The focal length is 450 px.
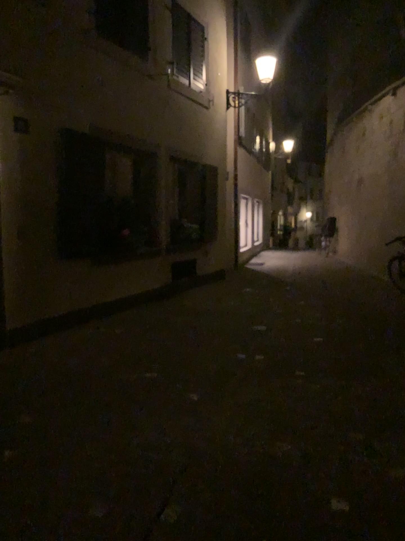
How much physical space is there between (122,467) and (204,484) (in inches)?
20.1

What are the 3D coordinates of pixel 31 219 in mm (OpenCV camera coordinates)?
(-1851, -487, 4949)

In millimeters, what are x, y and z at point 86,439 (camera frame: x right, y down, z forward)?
(-758, 1150, 2992)

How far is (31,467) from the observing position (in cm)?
267

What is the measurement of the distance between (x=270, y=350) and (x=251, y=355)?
0.83 feet

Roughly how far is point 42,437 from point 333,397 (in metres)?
2.22

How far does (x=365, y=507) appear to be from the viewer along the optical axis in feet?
7.58

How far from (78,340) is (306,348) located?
97.8 inches

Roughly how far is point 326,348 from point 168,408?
215 cm

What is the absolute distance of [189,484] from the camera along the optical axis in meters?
2.58

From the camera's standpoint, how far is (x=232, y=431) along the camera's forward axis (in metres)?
3.17

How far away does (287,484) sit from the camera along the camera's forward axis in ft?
8.34

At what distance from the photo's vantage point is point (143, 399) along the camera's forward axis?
3.64 meters

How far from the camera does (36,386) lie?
3.75m

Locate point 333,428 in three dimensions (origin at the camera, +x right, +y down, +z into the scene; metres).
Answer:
(0.91, 1.14, 3.15)

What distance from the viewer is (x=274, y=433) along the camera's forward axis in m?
3.12

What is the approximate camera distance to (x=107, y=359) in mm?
4449
